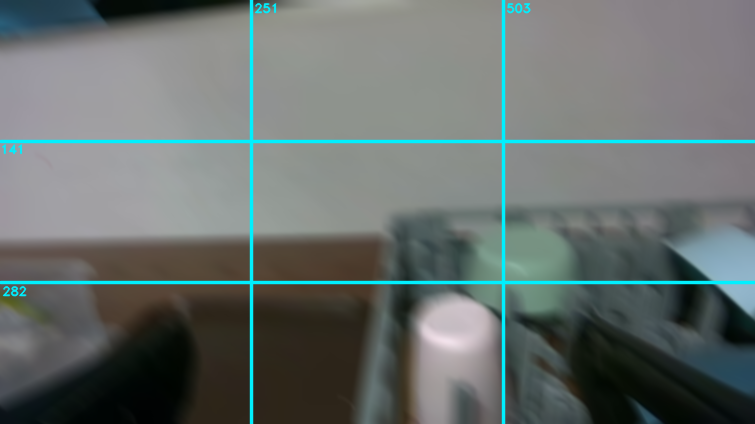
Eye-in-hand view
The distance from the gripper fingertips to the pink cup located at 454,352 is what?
0.175 meters.
